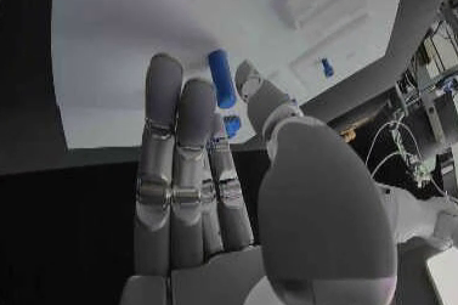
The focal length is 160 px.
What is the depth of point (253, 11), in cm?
11.0
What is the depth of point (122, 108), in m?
0.136
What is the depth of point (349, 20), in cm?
14.0
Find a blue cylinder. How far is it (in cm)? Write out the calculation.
Pixel: (219, 66)
Opposite edges: (216, 51), (229, 107)
Size in pixels = sqrt((229 - 216)^2 + (107 - 51)^2) = 57 px
Real size ≈ 4.0 cm
Distance from the camera = focal length * real size / size in pixels = 160 * 4.0 / 57 = 11.2 cm
